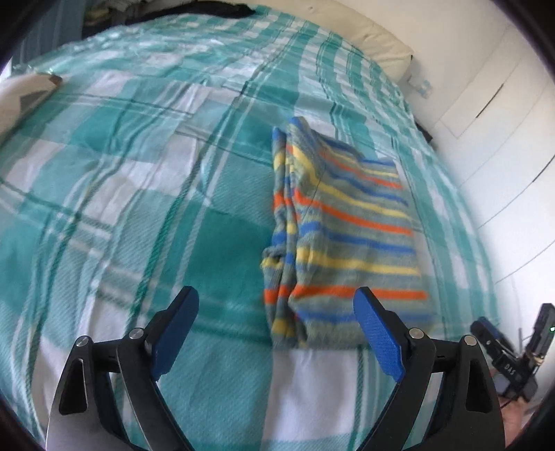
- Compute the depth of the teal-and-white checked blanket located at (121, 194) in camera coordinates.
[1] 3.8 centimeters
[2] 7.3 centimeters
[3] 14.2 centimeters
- 3
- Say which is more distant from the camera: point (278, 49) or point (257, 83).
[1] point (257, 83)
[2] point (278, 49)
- 2
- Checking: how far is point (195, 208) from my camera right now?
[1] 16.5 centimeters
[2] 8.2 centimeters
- 1
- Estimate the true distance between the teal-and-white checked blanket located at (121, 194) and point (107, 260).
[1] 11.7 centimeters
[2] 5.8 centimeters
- 2
